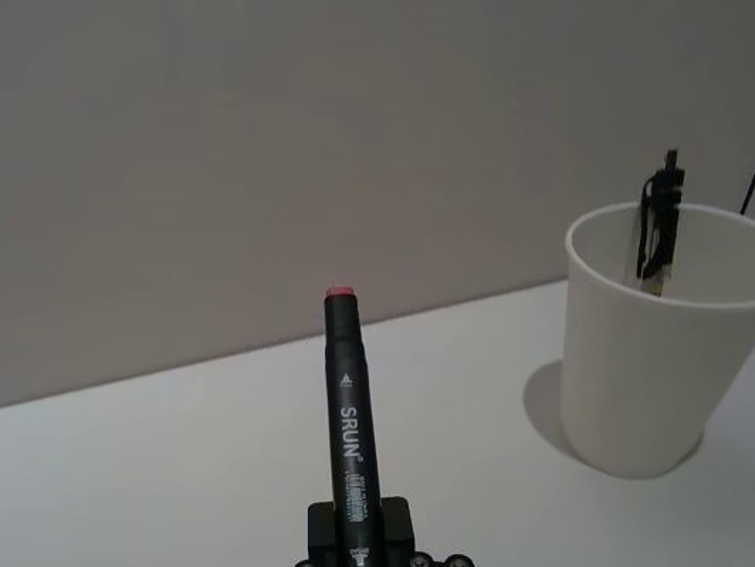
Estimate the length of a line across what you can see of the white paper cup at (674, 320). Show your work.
Actual span: about 12.3 cm
Edges: (670, 469), (678, 205)
Span in the image = sqrt((678 - 670)^2 + (469 - 205)^2) = 264 px
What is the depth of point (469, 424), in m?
0.31
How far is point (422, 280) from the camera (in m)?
0.39
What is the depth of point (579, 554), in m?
0.24
